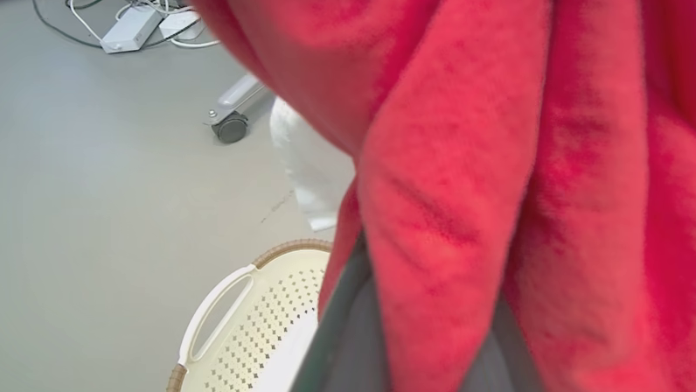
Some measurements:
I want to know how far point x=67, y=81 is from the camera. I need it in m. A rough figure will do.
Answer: 1.08
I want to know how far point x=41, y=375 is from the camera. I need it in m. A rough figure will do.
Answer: 0.63
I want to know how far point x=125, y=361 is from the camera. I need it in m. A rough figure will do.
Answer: 0.62
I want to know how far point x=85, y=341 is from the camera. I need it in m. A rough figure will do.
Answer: 0.65
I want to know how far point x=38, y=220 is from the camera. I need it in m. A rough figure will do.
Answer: 0.80
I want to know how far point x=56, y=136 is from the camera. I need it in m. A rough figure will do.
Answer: 0.95
